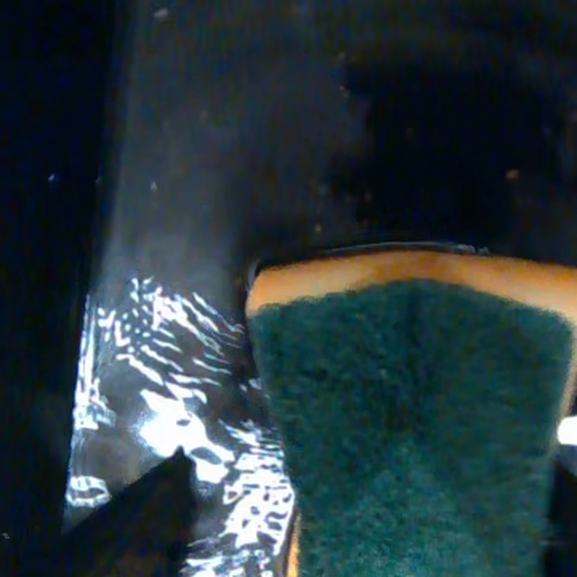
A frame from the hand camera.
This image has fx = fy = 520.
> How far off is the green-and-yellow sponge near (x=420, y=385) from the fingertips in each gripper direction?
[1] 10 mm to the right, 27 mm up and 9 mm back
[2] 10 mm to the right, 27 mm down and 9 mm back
1
